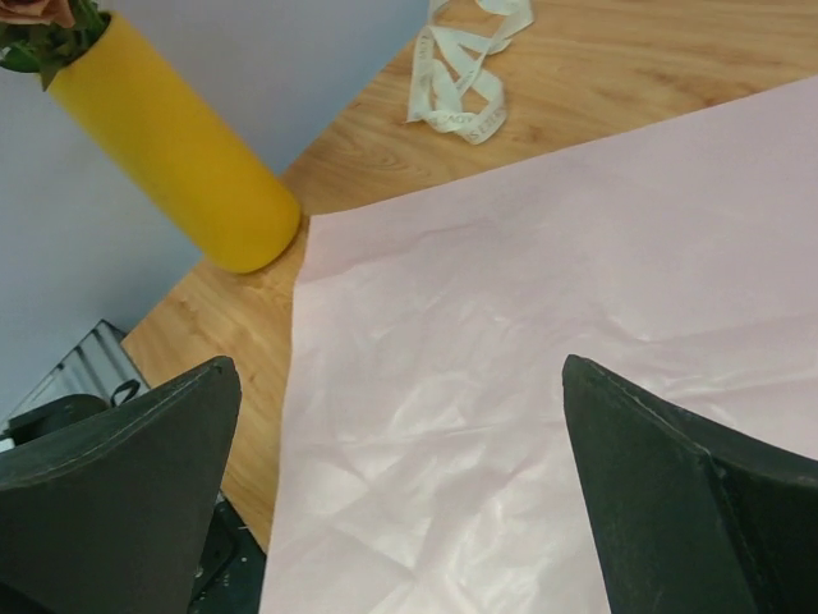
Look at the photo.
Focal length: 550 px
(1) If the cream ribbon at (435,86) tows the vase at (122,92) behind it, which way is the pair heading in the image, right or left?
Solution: right
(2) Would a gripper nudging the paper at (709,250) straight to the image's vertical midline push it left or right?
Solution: left
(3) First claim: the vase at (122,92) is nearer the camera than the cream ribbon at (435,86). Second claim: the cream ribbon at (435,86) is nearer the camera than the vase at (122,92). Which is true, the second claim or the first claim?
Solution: the first claim
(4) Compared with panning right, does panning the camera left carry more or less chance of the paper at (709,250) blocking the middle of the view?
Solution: less
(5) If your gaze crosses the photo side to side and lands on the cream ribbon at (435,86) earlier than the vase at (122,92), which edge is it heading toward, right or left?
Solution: left
